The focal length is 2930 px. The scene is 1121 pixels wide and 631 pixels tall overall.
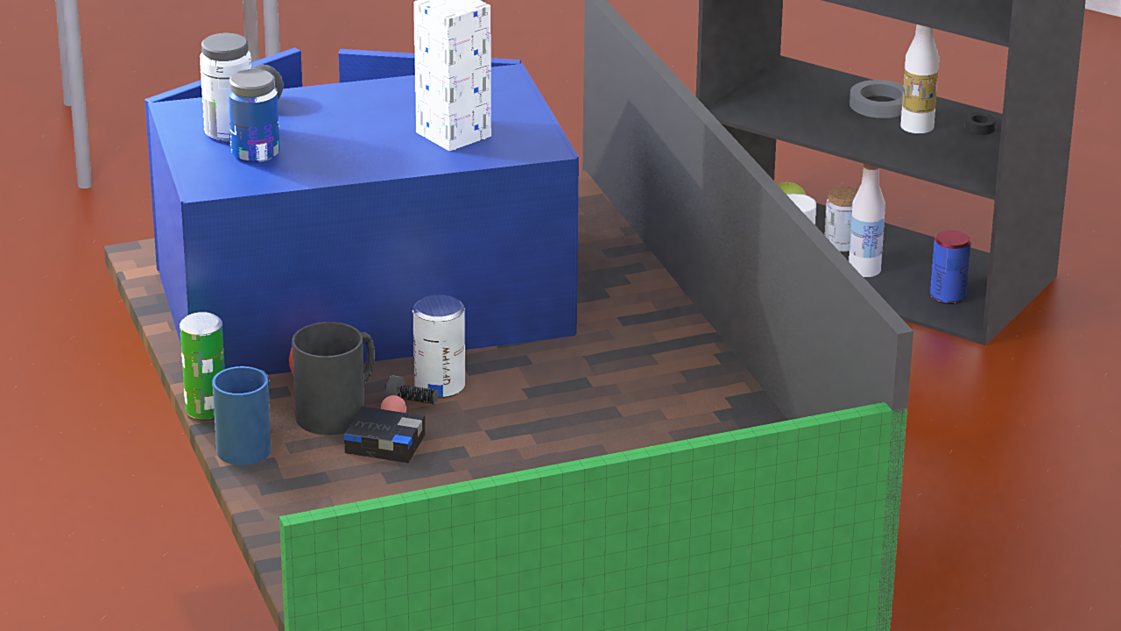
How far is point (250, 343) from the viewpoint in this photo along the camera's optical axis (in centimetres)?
382.6

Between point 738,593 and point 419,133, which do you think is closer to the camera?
point 738,593

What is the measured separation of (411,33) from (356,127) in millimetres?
2511

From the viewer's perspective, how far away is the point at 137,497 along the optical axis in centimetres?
477.7

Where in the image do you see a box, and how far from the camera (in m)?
(453, 71), 3.782 m

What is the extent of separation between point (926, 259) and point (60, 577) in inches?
70.79

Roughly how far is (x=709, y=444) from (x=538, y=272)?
0.584 meters

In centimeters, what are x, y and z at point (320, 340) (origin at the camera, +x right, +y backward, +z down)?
(-30.7, -375.7, 3.2)

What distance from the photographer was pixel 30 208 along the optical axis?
565.5cm

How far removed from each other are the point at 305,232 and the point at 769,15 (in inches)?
75.80

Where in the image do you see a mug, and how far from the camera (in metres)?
(242, 415), 3.629 metres

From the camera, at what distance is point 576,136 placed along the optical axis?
5.946 m

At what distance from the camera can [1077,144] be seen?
5932 millimetres

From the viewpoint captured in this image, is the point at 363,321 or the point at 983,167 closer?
the point at 363,321

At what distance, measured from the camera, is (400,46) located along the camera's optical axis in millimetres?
6318

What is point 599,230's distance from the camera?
4216 millimetres

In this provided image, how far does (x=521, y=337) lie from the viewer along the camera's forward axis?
12.896 feet

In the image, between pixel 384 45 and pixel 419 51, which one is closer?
pixel 419 51

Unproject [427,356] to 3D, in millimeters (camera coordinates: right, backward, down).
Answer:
(-171, -3775, 52)
